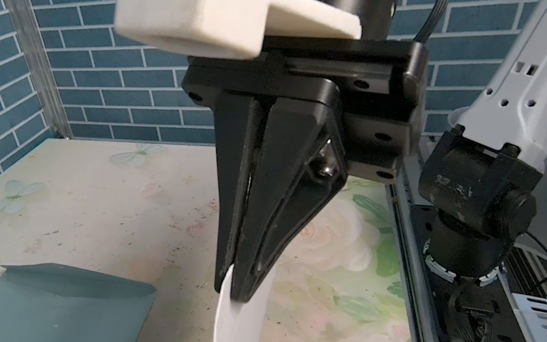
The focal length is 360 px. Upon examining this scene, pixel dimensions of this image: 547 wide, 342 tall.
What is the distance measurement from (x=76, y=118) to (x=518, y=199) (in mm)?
828

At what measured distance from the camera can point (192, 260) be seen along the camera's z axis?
464 mm

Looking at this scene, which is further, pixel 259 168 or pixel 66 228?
pixel 66 228

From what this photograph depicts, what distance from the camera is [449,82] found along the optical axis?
0.676 meters

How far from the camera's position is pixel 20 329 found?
14.56 inches

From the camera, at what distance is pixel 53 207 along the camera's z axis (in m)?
0.549

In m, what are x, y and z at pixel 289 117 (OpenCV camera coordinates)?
(0.005, -0.019, 0.144)

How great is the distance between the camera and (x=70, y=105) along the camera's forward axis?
0.789 metres

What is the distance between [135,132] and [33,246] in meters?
0.375

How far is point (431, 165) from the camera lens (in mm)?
402

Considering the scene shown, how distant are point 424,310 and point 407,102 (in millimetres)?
328

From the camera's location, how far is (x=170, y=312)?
0.398 meters

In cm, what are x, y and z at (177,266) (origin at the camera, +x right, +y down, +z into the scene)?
(-12.7, 11.7, 45.4)

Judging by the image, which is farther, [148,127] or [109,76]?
[148,127]

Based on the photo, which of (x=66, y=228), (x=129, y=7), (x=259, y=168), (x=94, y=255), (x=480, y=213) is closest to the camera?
(x=129, y=7)

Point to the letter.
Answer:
(238, 335)

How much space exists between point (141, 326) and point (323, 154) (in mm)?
321

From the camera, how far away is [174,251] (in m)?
0.475
